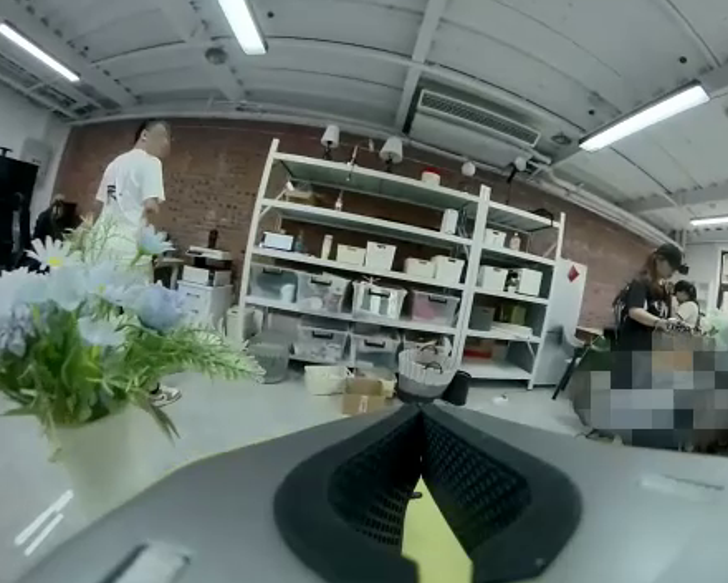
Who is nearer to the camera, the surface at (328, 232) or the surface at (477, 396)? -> The surface at (477, 396)
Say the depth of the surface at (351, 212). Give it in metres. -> About 2.52 m
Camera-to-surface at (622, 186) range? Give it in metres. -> About 2.09 m
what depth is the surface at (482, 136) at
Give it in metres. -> About 1.99 m
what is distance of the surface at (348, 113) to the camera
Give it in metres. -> About 2.60 m
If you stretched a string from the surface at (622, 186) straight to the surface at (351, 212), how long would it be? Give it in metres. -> About 3.62 m
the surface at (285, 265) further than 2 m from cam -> Yes
